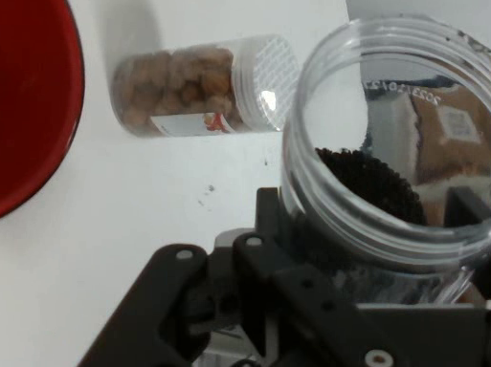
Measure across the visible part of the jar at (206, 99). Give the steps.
Actual size ~ 6.0 cm
Endpoints: (203, 45), (208, 133)
Apparent size = sqrt((208 - 203)**2 + (133 - 45)**2) = 88 px
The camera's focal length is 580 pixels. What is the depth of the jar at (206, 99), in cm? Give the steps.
Depth = focal length * actual size / apparent size = 580 * 6.0 / 88 = 39.5 cm
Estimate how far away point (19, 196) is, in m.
0.27
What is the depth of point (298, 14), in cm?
67.0
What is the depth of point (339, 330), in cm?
9.9
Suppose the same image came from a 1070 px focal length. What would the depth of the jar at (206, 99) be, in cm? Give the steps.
Depth = focal length * actual size / apparent size = 1070 * 6.0 / 88 = 73.0 cm
